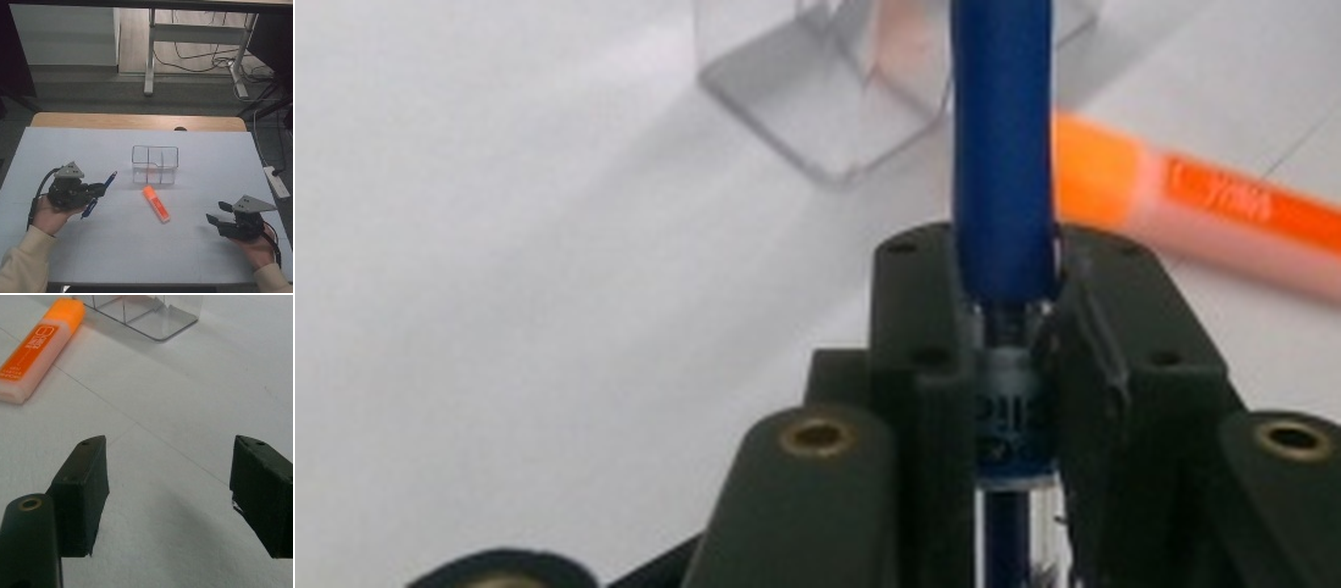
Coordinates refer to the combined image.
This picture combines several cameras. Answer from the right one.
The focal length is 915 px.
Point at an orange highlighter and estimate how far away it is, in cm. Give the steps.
Location: (1217, 211)
Edge pixels: (1206, 269), (1237, 172)
Size in pixels = sqrt((1237 - 1206)^2 + (269 - 172)^2) = 102 px
Actual size ≈ 2.7 cm
Distance = focal length * actual size / size in pixels = 915 * 2.7 / 102 = 24.2 cm
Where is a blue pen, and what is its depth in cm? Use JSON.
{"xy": [1003, 156], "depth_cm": 9.6}
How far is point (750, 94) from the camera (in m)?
0.241
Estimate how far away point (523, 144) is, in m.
0.233
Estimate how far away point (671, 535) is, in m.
0.188
